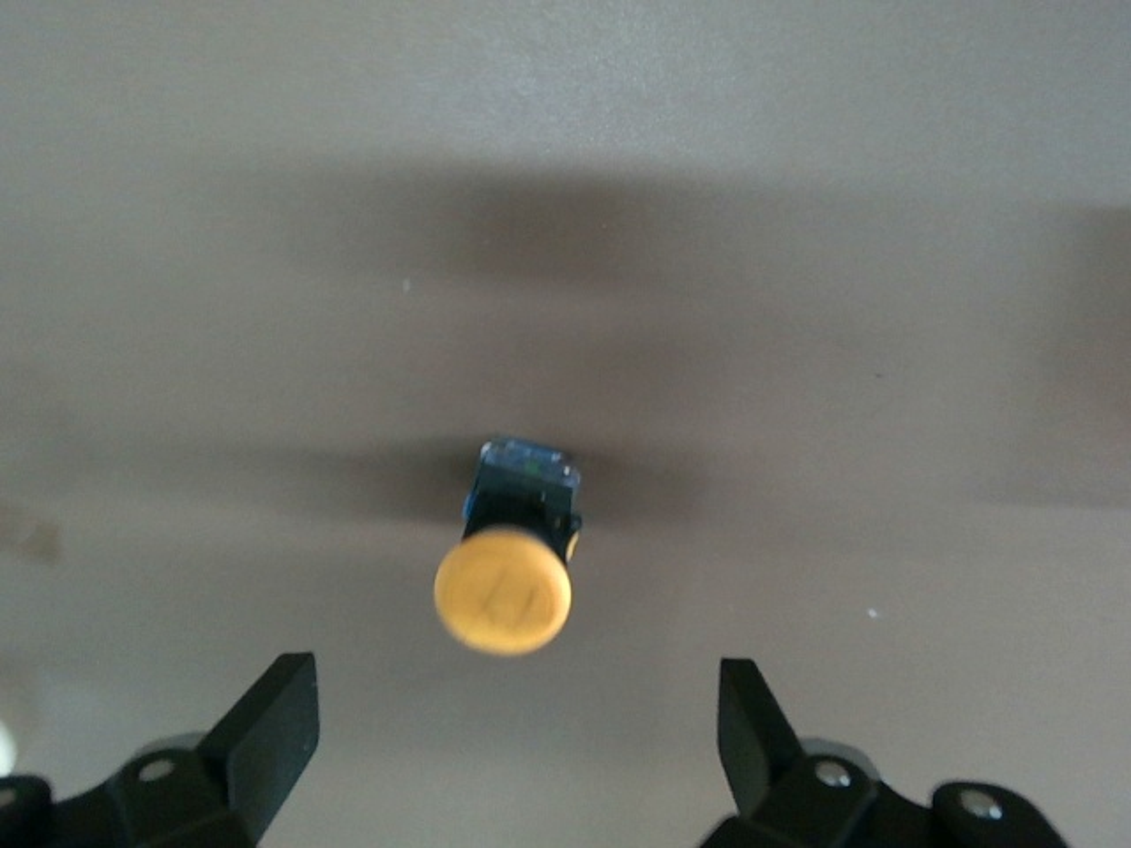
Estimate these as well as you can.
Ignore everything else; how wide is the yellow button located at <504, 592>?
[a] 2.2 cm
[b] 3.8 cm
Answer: b
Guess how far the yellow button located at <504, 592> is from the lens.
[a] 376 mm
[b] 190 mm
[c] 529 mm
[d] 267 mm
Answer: b
